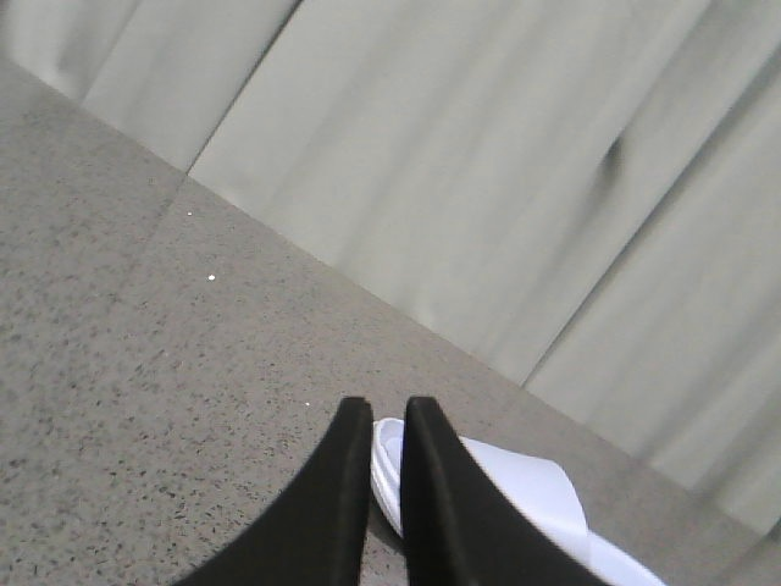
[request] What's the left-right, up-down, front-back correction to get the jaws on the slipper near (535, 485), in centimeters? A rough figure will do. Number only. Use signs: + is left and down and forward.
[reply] [-8, +16, +18]
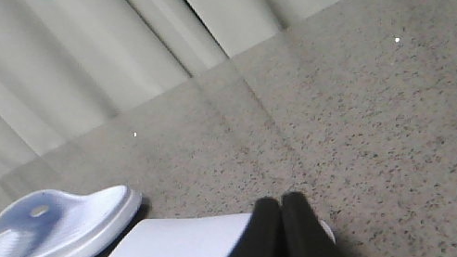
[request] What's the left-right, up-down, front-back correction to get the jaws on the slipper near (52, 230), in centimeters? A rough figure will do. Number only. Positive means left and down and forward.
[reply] [+21, +19, +27]
